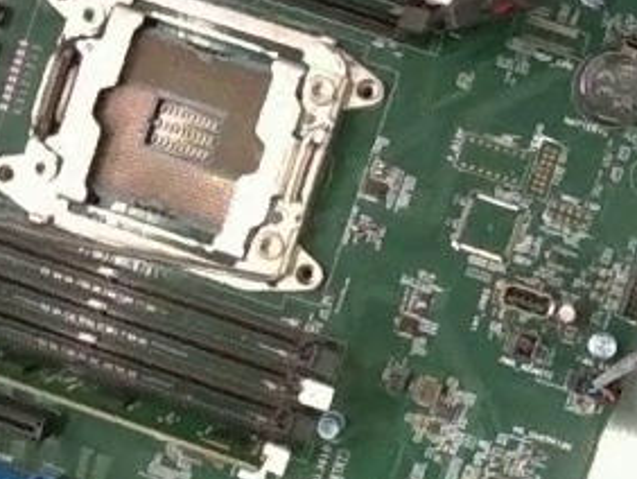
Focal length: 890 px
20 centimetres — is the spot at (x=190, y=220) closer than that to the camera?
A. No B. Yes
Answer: A
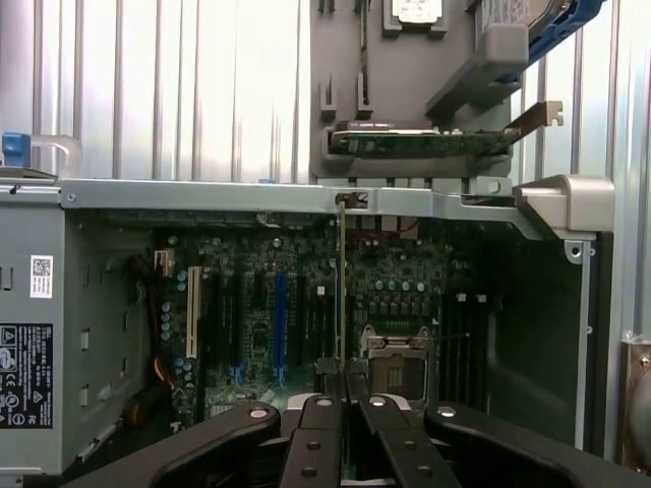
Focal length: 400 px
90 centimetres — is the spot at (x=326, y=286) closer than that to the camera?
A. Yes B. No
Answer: A
